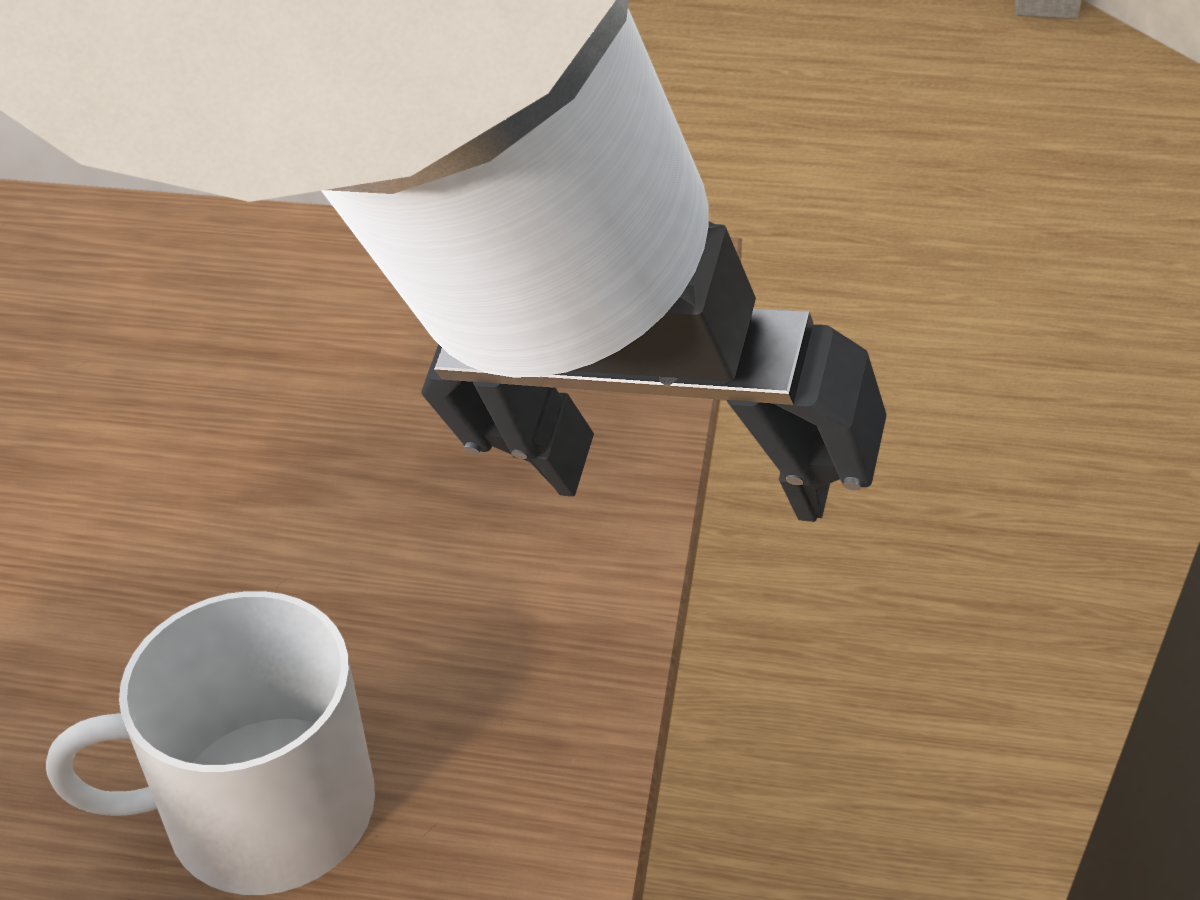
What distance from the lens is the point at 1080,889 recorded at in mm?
1364

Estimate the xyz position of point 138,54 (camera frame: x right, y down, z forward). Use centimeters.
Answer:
(-6.2, -5.3, 20.3)

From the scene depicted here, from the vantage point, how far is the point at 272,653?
2.147 feet

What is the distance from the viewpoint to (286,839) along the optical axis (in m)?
0.605

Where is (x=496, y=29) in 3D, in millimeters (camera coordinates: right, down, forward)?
(-14, -59, 213)

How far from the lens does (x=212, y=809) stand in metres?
0.584

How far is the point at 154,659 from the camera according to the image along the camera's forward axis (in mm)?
619

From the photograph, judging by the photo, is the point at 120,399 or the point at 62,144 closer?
the point at 62,144

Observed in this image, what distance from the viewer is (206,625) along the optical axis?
0.633 metres

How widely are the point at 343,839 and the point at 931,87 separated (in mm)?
2381

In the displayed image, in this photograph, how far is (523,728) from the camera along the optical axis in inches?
26.99

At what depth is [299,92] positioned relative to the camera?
213 millimetres

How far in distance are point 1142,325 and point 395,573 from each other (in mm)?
1768

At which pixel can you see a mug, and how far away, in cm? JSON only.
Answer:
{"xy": [231, 712], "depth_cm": 67.4}

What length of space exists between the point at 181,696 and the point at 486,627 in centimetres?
15.0

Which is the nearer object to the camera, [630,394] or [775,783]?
[630,394]

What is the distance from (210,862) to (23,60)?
1.560ft

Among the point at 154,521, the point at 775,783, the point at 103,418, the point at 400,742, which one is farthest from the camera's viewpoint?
the point at 775,783
